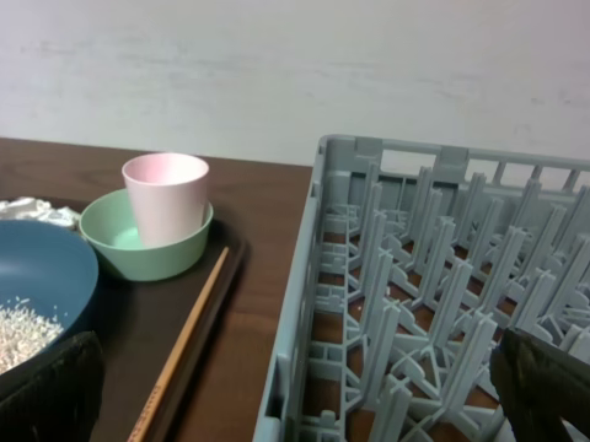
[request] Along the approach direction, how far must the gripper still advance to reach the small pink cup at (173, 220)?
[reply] Around 24.6 cm
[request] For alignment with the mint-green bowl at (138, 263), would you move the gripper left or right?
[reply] Left
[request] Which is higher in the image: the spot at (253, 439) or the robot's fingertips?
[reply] The robot's fingertips
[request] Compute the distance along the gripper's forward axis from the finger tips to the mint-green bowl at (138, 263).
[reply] Around 21.6 cm
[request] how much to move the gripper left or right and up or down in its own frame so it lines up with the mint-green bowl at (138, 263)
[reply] Left by 13.0 cm, down by 10.1 cm
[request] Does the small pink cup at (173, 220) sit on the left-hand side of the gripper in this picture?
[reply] Yes
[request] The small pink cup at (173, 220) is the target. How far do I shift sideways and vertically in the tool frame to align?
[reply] Left by 10.5 cm, down by 7.5 cm
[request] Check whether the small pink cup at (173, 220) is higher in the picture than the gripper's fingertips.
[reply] Yes
